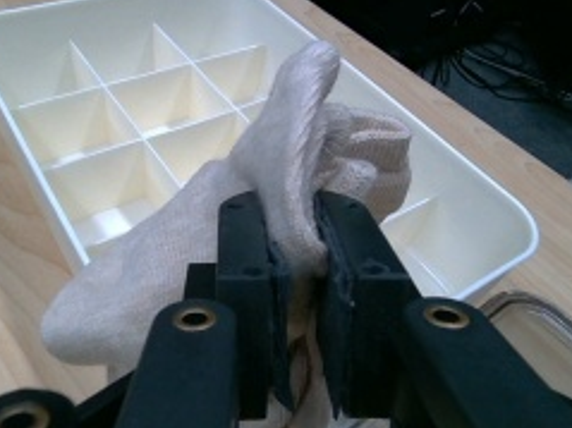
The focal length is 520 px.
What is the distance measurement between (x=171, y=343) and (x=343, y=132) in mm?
69

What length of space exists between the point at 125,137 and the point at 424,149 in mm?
179

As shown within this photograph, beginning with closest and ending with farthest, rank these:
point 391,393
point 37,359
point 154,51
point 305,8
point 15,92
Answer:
point 391,393, point 37,359, point 15,92, point 154,51, point 305,8

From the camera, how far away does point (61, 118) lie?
12.25 inches

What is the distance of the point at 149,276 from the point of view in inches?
4.35

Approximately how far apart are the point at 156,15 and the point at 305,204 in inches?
12.63

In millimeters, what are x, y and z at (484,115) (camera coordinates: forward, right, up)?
(1536, 568, 283)

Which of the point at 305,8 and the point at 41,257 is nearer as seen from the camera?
the point at 41,257

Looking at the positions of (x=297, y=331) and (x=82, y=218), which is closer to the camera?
(x=297, y=331)

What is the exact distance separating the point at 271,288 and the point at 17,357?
8.67 inches

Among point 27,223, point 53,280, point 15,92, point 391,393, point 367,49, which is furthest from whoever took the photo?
point 367,49

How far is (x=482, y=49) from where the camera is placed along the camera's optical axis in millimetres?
1743

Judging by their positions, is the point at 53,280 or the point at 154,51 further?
the point at 154,51

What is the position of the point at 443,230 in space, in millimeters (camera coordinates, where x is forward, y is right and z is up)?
(302, 88, -9)

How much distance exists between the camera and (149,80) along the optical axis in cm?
33.2

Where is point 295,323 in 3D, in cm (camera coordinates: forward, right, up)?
(9.6, 0.2, -2.0)

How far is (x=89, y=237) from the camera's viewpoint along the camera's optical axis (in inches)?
11.78

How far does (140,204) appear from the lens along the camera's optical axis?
319mm

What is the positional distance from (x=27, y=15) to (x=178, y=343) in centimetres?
32.3

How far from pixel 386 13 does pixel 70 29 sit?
1264mm

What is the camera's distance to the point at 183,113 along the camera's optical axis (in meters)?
0.37

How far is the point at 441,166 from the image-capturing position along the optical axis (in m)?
0.29

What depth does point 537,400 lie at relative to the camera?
56 millimetres
